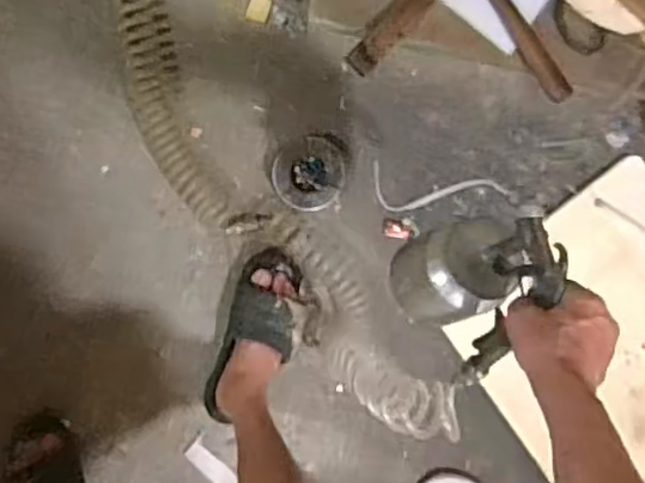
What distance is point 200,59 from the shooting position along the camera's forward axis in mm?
1070

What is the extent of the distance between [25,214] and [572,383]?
82.5cm

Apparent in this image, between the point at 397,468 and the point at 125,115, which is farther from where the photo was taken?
the point at 397,468

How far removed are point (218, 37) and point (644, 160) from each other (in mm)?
708

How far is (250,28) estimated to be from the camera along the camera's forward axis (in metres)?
1.080

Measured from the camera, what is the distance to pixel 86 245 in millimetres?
1078

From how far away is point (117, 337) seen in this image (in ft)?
3.636

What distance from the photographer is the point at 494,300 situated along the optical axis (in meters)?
0.737

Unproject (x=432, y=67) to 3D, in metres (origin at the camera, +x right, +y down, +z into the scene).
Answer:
(0.164, -0.266, 1.121)

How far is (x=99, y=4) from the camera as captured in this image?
3.345ft

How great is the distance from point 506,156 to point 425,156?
0.145 metres

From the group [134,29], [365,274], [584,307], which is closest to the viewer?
[584,307]

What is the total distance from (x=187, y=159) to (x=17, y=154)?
253 millimetres

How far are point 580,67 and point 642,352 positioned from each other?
0.519 metres

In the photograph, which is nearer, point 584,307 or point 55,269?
point 584,307

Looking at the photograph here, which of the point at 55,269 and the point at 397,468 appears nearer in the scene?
the point at 55,269

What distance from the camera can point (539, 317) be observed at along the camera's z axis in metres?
0.594

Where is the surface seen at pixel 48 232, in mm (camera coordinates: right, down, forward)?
(-413, -13, 1070)

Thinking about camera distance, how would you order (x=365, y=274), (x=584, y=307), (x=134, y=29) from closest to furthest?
1. (x=584, y=307)
2. (x=134, y=29)
3. (x=365, y=274)

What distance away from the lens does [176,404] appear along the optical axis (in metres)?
1.132

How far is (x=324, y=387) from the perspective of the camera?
118.4 cm

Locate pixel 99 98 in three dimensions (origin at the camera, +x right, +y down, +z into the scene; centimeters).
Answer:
(-32.8, -21.0, 104.0)

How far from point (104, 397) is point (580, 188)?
2.717 feet
